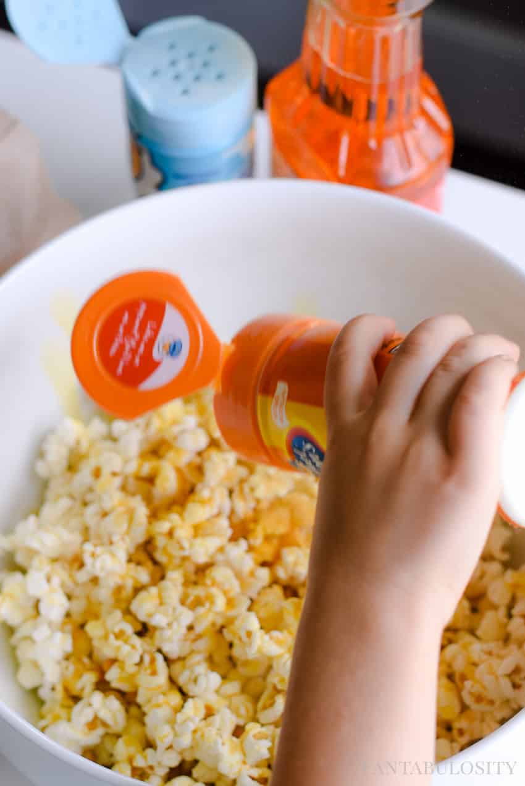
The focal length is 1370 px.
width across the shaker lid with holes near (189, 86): 5.3 cm
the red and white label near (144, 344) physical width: 3.1 cm
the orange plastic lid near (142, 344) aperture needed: 4.6 cm
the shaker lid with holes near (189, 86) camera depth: 50.4 cm
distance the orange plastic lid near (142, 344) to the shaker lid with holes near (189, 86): 11.0 cm
